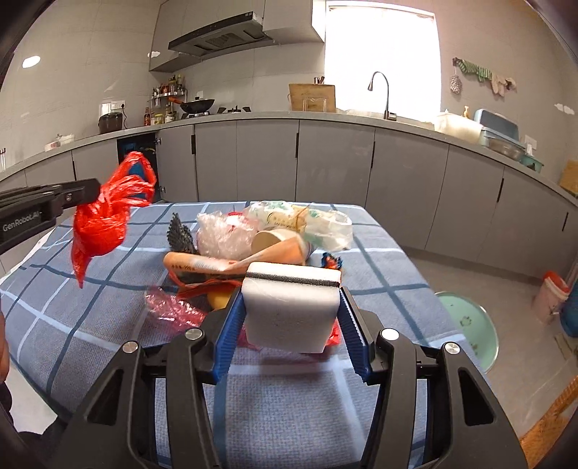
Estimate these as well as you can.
The point at 369,137 has a depth from the camera of 104.7 centimetres.
Of the point at 150,353 and the point at 329,223, the one with the larger depth is the point at 329,223.
Relative to the camera, the point at 404,215 sits at a depth of 115.3 centimetres.
The nearer to the camera, of the point at 165,328 and the point at 274,286, is the point at 274,286.
A string stretched from the point at 165,328 to the point at 150,353 would measure 16.7 centimetres.
The point at 107,257 appears at a camera distance of 30.7 centimetres.
